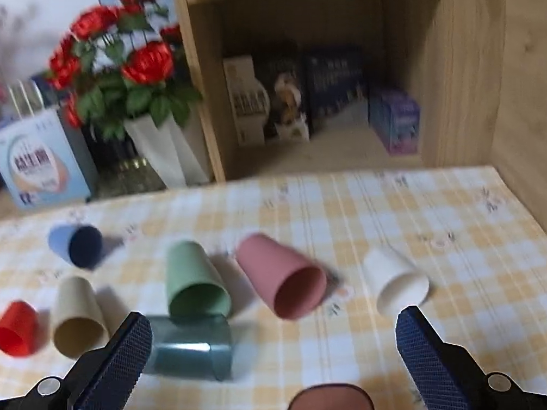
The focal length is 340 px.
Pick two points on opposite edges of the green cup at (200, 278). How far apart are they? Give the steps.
True span ≈ 6.2 cm
Opposite edges: (166, 279), (221, 278)
Span in pixels = √((221 − 166)² + (279 − 278)²) = 55 px
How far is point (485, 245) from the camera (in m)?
0.412
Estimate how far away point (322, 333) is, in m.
0.351
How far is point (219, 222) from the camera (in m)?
0.533
